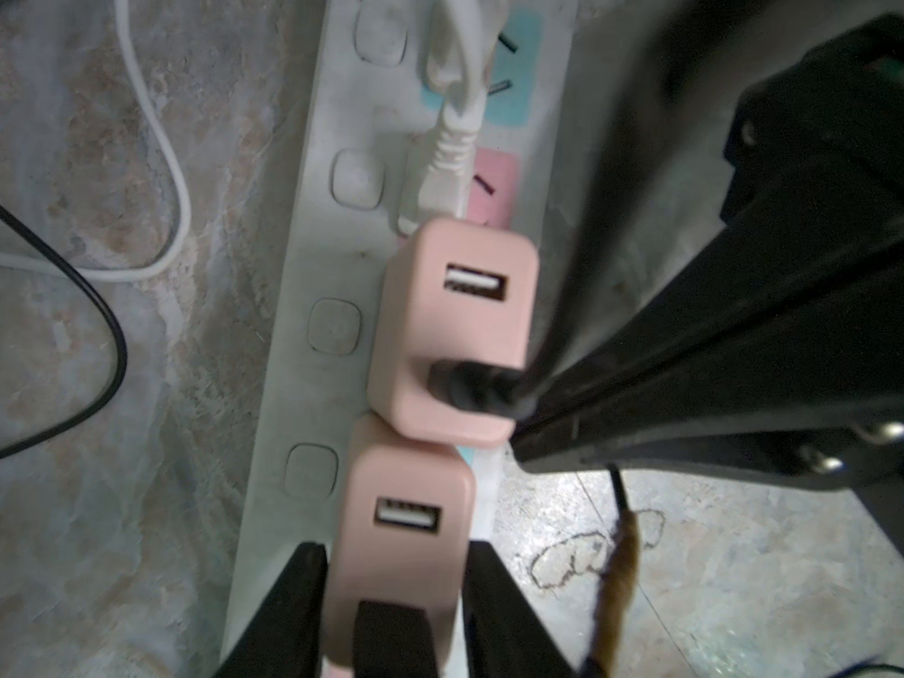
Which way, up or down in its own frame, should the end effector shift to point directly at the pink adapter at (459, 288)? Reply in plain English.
Go up.

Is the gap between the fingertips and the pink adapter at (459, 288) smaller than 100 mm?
Yep

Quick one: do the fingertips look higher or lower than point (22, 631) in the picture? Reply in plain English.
The fingertips are higher in the picture.

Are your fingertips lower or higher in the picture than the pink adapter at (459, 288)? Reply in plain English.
The fingertips are lower in the picture.

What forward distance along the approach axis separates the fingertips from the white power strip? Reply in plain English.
Roughly 69 mm.

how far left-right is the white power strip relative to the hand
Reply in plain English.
Estimate: 7 mm left.

